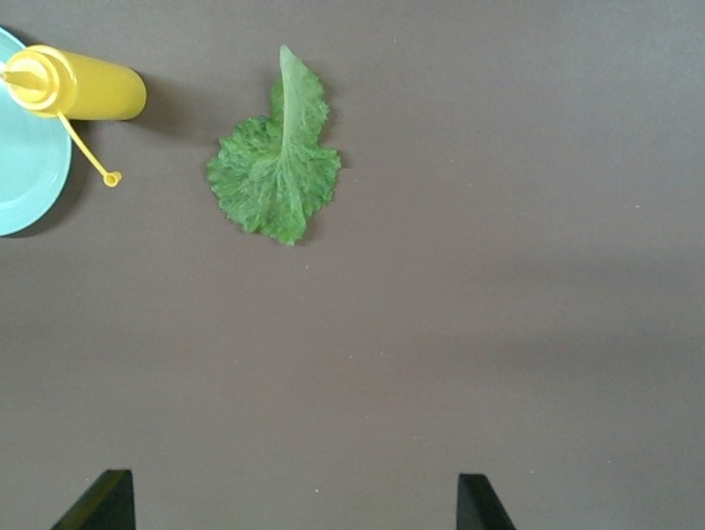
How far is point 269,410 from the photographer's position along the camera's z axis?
1.946 feet

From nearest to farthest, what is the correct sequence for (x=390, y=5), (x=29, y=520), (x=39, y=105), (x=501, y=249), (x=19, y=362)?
(x=39, y=105) → (x=390, y=5) → (x=501, y=249) → (x=19, y=362) → (x=29, y=520)

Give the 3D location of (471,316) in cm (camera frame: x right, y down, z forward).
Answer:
(12.1, 5.2, 56.3)

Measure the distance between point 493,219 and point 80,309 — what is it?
16.91 inches

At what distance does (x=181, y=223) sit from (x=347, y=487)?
34.4cm

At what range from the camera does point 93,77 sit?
0.407 m

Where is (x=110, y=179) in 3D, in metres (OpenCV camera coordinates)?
(-0.178, -0.063, 0.403)

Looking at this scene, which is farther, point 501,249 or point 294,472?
point 294,472

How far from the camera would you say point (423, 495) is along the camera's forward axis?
0.618 meters

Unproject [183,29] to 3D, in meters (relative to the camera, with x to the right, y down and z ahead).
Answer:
(-0.152, -0.211, 0.497)

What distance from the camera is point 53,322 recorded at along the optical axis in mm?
570

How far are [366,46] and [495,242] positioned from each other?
219 mm

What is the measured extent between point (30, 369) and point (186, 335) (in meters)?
0.181

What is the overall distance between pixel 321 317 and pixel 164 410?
0.676 ft

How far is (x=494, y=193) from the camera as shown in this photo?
532mm

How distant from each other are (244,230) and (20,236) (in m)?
0.229

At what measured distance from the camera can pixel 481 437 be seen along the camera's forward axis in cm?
59.8

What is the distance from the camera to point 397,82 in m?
0.507

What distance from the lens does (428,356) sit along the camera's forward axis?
1.885 ft

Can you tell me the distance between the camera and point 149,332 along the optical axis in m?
0.571

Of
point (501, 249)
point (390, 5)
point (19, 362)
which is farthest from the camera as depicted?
point (19, 362)

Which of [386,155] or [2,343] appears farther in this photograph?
[2,343]
